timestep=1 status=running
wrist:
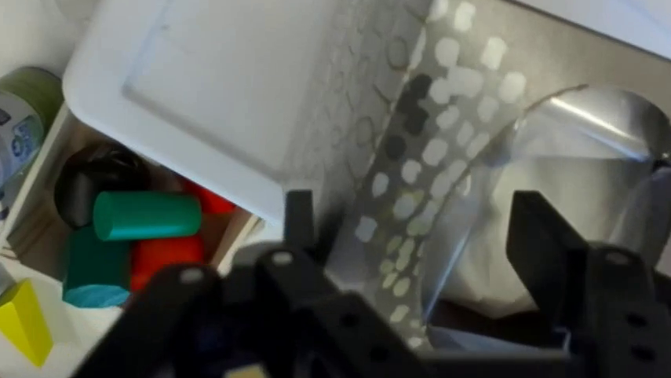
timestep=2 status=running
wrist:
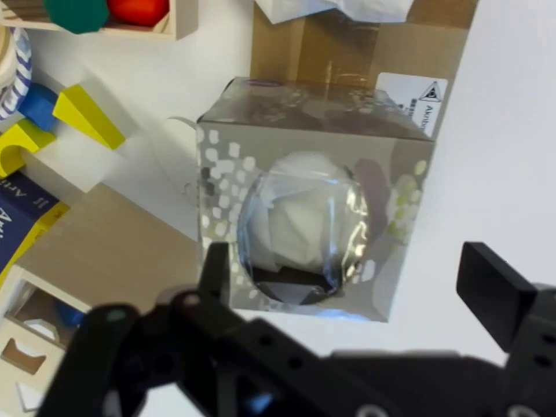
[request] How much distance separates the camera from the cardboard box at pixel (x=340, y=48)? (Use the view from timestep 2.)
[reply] ~11.6 inches
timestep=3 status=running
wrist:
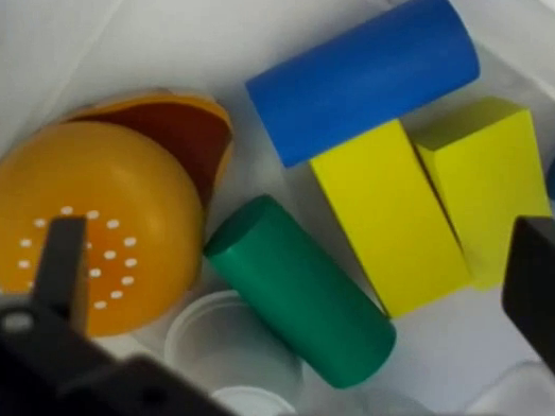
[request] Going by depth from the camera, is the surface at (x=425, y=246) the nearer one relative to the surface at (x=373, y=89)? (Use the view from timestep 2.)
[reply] no
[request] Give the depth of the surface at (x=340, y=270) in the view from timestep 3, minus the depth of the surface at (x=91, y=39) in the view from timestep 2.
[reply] -3.9 inches
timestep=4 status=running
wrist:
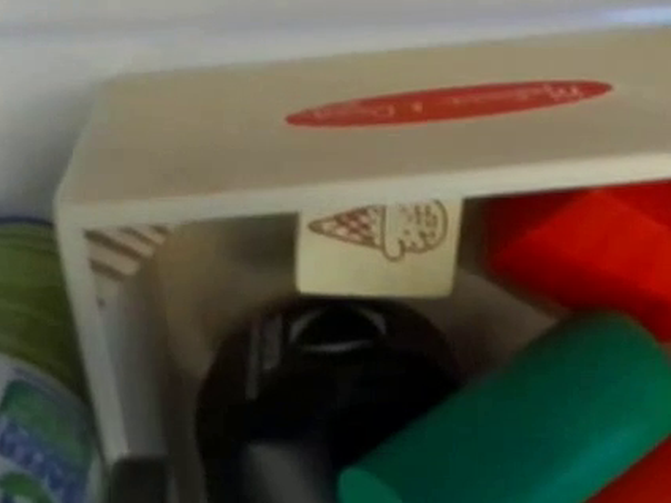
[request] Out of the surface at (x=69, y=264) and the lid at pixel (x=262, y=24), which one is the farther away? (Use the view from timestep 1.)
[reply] the surface at (x=69, y=264)
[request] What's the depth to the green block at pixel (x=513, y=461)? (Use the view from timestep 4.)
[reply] ~7.7 inches
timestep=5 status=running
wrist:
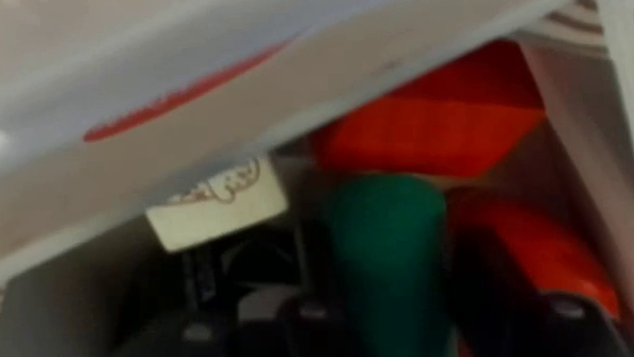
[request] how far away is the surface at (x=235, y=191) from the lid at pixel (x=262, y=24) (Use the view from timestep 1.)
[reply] ~3.1 inches
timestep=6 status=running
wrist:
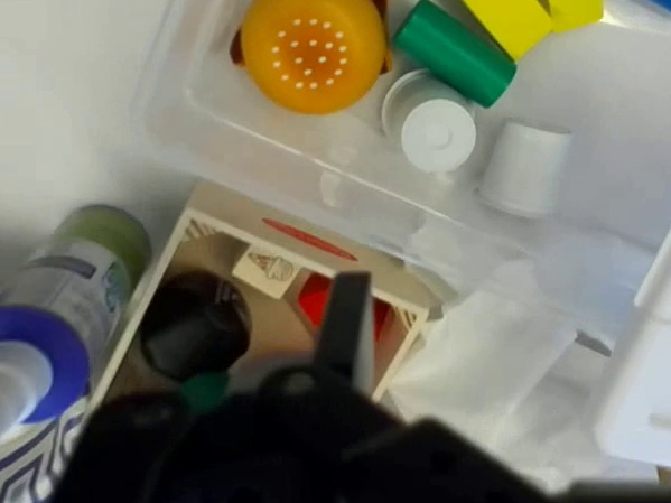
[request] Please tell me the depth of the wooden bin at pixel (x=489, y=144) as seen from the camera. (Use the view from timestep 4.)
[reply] ~7.2 inches
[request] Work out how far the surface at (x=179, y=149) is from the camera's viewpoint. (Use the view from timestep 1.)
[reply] ~10.2 inches
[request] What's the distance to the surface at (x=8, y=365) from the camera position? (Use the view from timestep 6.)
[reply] ~12.3 inches
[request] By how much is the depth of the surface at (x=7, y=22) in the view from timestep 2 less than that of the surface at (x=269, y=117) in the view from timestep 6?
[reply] 5.7 inches
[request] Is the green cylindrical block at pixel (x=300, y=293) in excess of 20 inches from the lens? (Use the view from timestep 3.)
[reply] no
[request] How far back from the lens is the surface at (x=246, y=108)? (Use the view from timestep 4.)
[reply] ~8.1 inches
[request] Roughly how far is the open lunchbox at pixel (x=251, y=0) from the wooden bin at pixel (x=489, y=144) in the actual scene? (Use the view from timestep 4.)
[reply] ~2.5 inches
